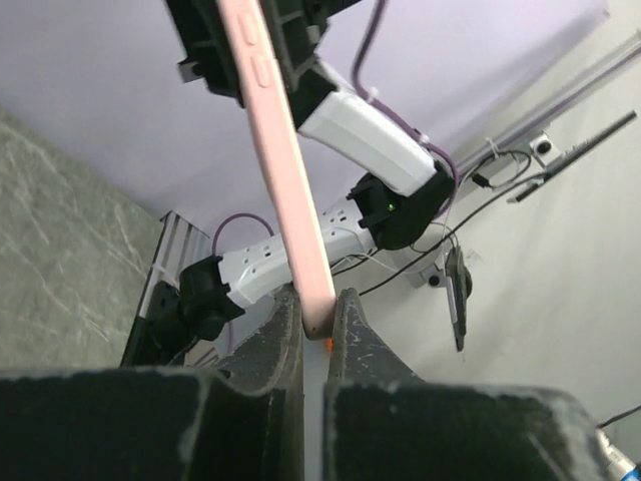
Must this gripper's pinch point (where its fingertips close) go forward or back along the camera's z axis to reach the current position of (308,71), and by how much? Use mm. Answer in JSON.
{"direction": "forward", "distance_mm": 192}

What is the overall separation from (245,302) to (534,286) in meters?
1.131

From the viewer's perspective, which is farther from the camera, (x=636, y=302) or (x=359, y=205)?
(x=636, y=302)

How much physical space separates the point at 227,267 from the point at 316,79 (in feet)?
0.945

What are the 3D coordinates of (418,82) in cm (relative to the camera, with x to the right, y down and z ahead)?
(17.8, -28.7, 77.9)

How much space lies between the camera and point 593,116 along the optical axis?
3.248ft

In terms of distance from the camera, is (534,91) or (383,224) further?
(534,91)

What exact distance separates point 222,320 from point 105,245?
23.4 cm

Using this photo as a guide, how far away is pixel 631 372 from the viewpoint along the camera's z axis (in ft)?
5.990

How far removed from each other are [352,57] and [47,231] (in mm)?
530

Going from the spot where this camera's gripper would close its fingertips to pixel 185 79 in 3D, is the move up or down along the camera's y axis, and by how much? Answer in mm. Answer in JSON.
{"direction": "up", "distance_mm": 108}

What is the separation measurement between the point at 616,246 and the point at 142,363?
4.516 ft

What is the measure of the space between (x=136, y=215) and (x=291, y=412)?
0.757 meters

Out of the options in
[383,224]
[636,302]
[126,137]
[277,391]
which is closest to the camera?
[277,391]

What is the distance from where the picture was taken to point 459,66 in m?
0.777

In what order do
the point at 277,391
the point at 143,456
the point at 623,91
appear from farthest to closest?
the point at 623,91 > the point at 277,391 > the point at 143,456

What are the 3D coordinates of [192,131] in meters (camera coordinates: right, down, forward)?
(-0.216, -0.184, 0.745)

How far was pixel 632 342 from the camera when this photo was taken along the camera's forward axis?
1678 millimetres

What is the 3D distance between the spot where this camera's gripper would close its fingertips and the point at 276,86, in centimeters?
6.9

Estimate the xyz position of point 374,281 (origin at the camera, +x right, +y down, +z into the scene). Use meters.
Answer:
(0.119, 0.090, 0.955)

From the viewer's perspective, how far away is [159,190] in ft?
2.660

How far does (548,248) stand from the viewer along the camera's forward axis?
126.3cm

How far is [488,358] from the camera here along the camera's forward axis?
5.218ft

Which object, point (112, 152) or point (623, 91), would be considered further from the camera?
point (623, 91)

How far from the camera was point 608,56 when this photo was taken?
724 mm

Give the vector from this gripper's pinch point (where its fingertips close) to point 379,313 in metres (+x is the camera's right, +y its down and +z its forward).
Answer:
(0.178, 0.204, 1.168)

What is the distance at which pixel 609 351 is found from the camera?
5.541ft
